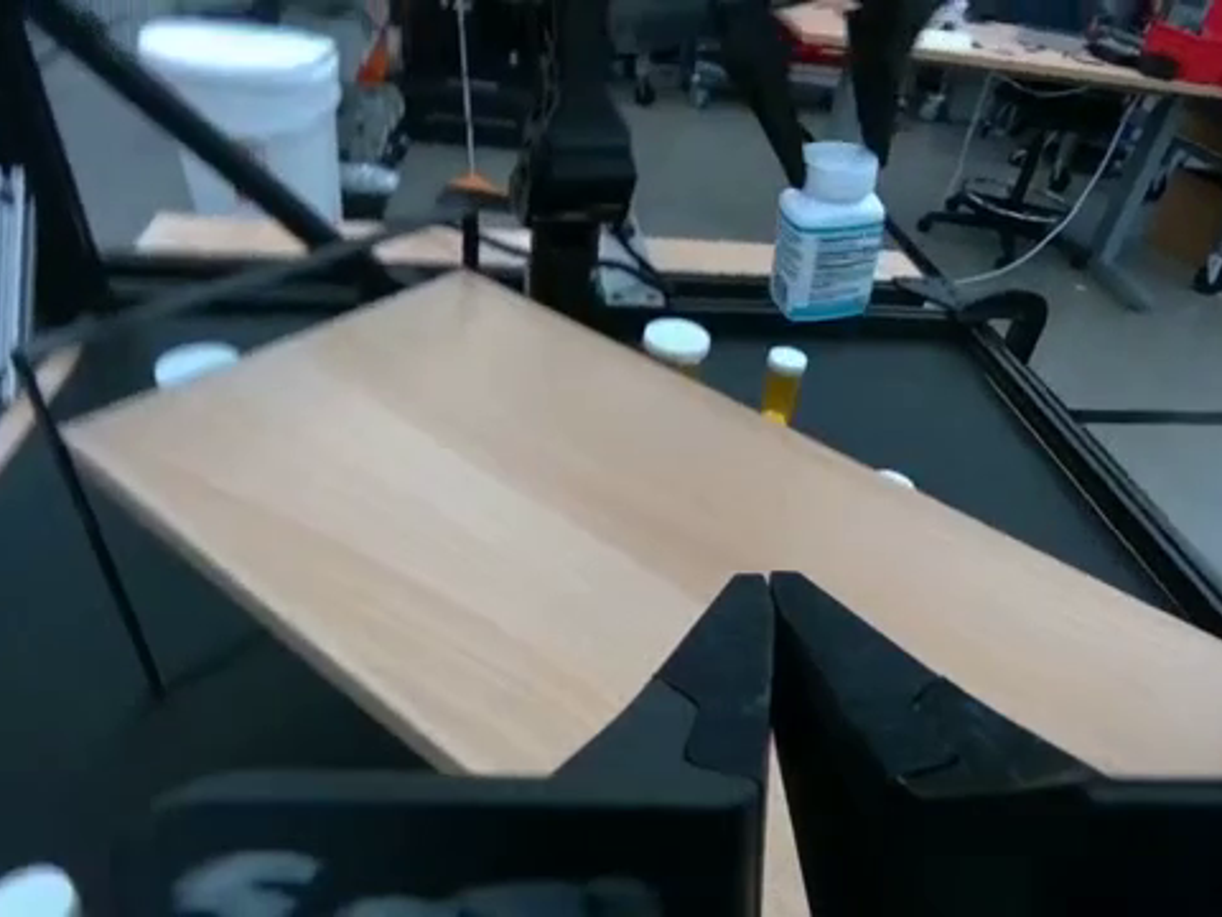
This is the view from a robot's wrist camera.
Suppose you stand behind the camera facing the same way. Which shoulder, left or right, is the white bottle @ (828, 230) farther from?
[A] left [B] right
A
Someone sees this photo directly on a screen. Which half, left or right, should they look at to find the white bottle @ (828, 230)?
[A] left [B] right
B
